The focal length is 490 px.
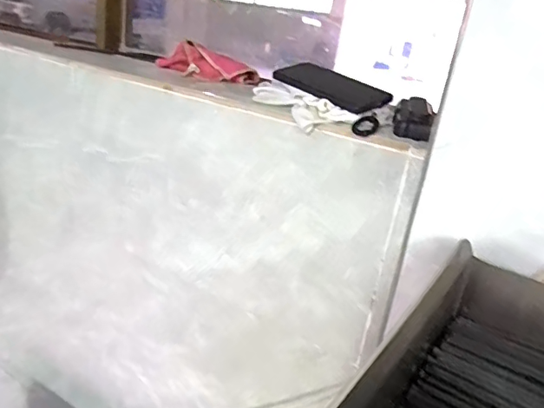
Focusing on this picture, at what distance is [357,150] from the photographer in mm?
593

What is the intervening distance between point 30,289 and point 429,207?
3.082 feet

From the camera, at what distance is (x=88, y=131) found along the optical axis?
0.859m

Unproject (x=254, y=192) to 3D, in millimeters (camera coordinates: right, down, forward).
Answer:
(-24, -16, 691)

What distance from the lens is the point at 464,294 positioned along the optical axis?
0.452 meters

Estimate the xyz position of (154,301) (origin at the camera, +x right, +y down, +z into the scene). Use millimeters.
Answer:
(-210, 174, 870)

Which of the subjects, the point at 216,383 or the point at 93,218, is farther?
the point at 93,218

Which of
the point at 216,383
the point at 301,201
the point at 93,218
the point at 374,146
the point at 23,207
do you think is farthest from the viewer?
the point at 23,207

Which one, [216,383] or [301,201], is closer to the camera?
[301,201]

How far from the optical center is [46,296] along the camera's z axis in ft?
3.498

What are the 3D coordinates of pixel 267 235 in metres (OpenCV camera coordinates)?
(-0.006, 0.045, 0.697)

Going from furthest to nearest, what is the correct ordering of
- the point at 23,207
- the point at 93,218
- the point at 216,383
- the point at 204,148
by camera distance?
the point at 23,207 > the point at 93,218 > the point at 216,383 > the point at 204,148

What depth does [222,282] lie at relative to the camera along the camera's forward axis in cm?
75.9

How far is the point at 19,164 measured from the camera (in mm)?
1024

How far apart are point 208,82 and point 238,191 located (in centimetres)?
18.1

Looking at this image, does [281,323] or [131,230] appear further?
[131,230]

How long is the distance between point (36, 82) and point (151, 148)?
304 mm

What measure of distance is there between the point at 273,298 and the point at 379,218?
0.683 ft

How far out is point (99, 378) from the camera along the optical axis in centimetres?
101.3

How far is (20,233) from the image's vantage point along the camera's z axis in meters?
1.130

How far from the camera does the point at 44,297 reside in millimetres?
1070

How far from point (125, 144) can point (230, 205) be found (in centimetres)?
23.5

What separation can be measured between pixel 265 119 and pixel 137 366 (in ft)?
1.869
